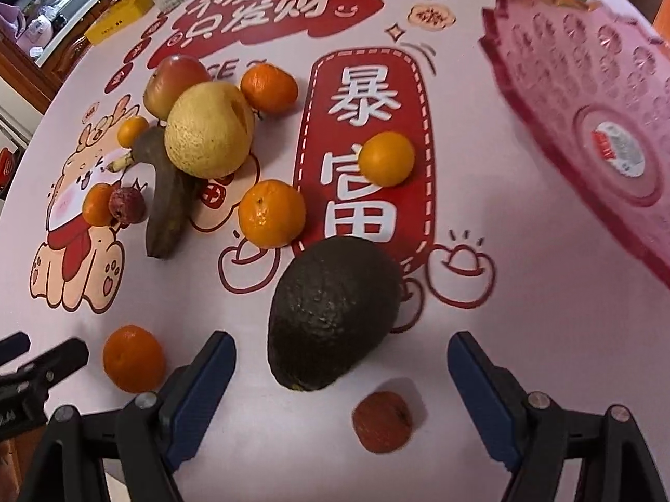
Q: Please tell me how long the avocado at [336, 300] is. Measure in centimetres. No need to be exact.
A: 8 centimetres
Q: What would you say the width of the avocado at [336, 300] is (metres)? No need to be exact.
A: 0.05 metres
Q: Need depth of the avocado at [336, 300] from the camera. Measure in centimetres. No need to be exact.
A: 13 centimetres
